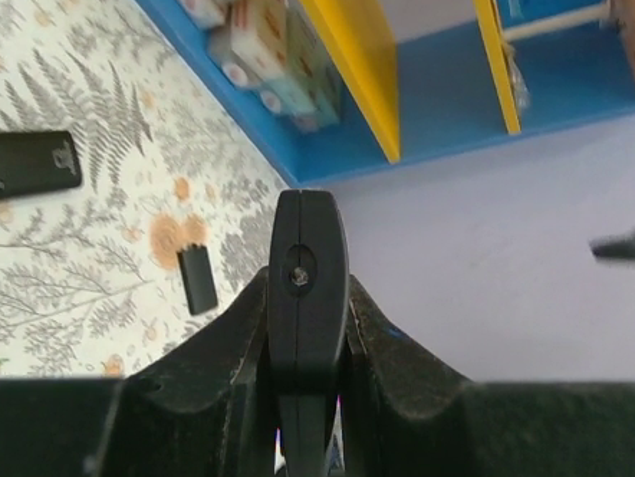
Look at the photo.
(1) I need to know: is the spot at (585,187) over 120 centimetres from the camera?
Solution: No
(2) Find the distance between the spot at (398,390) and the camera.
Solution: ~7.4 centimetres
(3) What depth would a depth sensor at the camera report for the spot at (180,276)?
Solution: ~46.9 centimetres
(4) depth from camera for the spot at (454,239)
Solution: ~79.2 centimetres
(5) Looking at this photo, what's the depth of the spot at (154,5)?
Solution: ~48.0 centimetres
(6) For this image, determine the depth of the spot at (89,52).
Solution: ~41.1 centimetres
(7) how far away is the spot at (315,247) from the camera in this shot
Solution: ~9.4 centimetres
